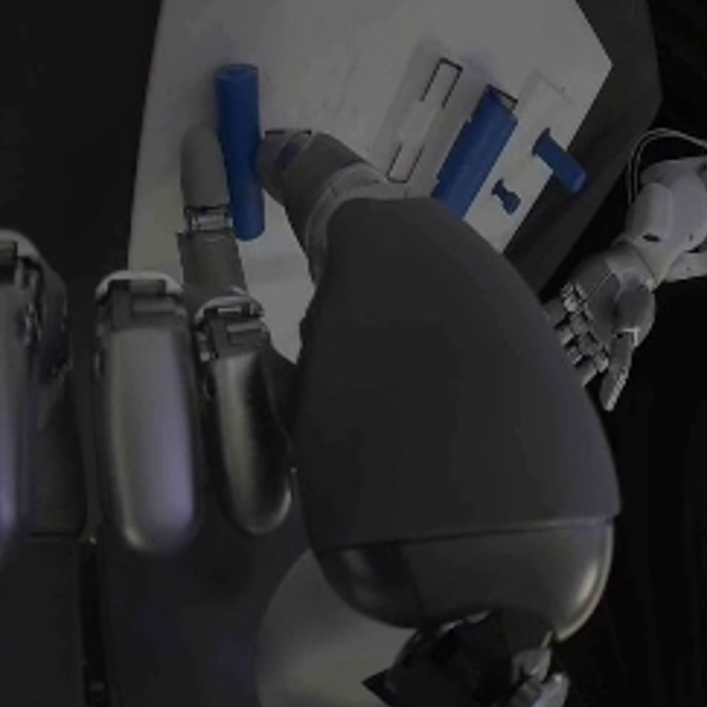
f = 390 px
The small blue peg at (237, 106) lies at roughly 11 cm from the camera.
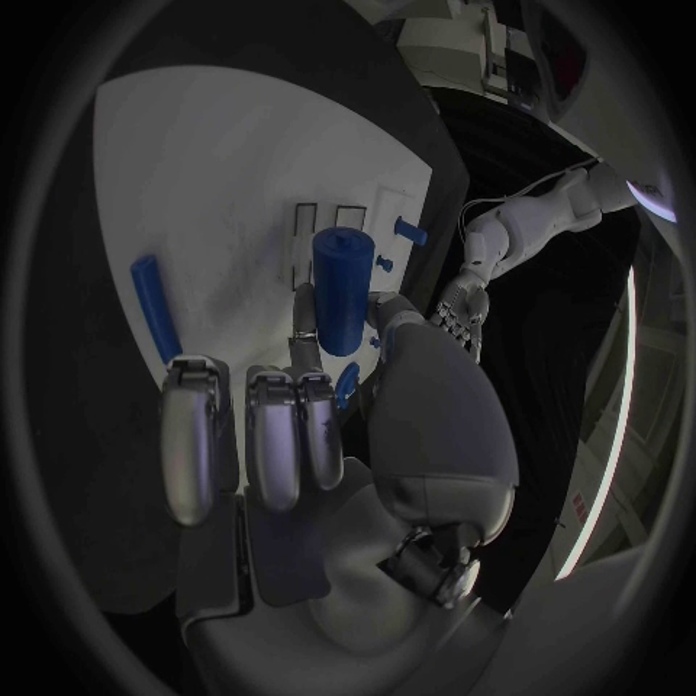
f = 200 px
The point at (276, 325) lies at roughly 17 cm from the camera.
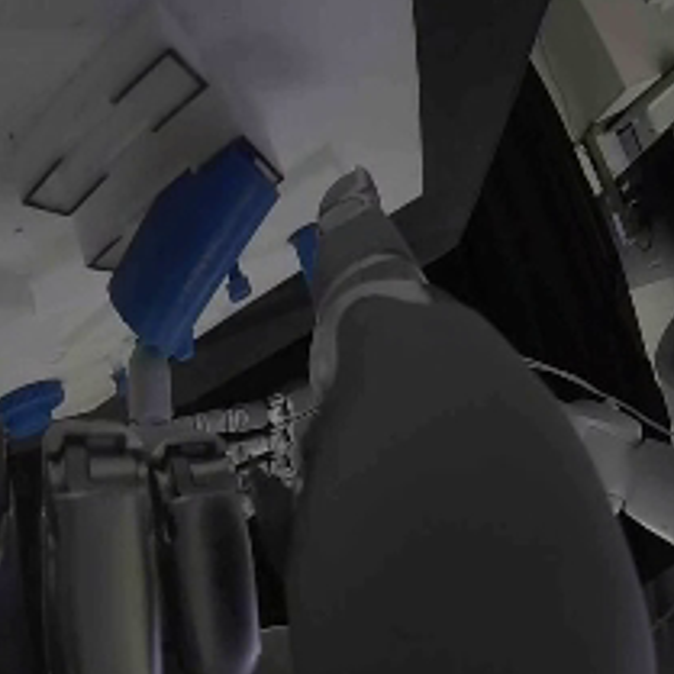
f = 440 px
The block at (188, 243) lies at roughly 13 cm from the camera.
